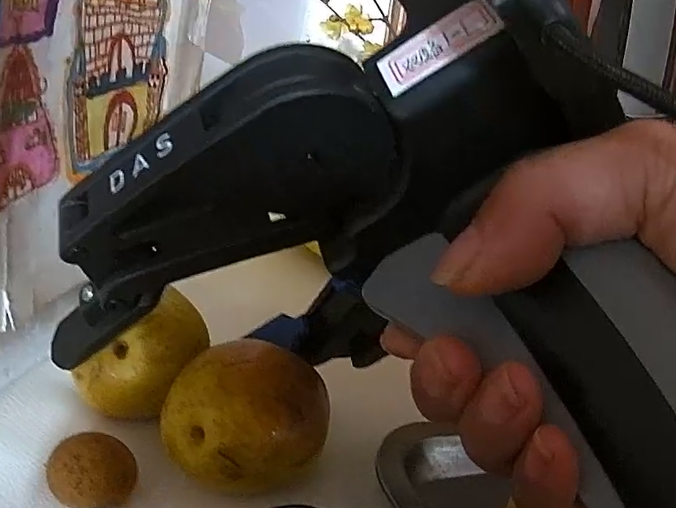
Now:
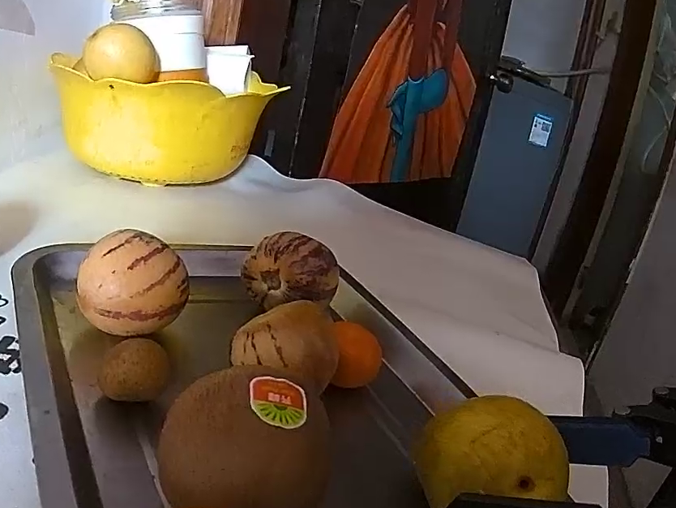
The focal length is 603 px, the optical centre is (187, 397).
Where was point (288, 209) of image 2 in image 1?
hidden
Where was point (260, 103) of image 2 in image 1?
hidden
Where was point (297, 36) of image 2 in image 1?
hidden
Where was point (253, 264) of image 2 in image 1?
hidden
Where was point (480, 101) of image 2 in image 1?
hidden
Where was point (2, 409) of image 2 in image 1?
out of view
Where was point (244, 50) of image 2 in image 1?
hidden
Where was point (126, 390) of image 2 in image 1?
out of view
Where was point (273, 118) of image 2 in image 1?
hidden
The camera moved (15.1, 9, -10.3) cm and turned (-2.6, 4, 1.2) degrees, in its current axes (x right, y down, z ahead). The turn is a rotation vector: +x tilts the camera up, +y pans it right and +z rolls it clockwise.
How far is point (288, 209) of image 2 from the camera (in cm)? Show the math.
In image 1: hidden, so can't triangulate
Depth ≈ 50.2 cm
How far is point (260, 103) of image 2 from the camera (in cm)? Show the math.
In image 1: hidden, so can't triangulate
Depth ≈ 46.7 cm
